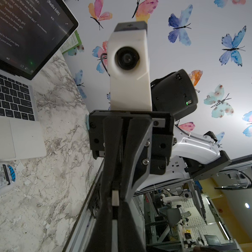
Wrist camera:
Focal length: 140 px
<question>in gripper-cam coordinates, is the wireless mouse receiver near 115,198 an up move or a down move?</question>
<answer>up</answer>
